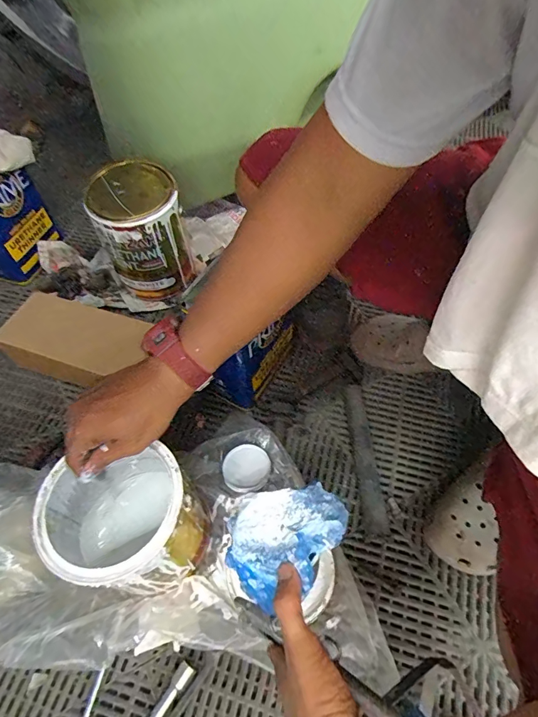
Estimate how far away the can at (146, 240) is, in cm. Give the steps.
Opposite edges: (112, 163), (175, 300)
True span: about 29.8 cm
Apparent span = sqrt((175 - 112)^2 + (300 - 163)^2) = 151 px
Focal length: about 410 px
Depth = focal length * true span / apparent span = 410 * 29.8 / 151 = 80.9 cm
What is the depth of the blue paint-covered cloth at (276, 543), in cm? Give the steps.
Opposite edges: (333, 493), (250, 599)
True span: about 12.4 cm
Apparent span = sqrt((333 - 250)^2 + (599 - 493)^2) = 135 px
Depth = focal length * true span / apparent span = 410 * 12.4 / 135 = 37.7 cm
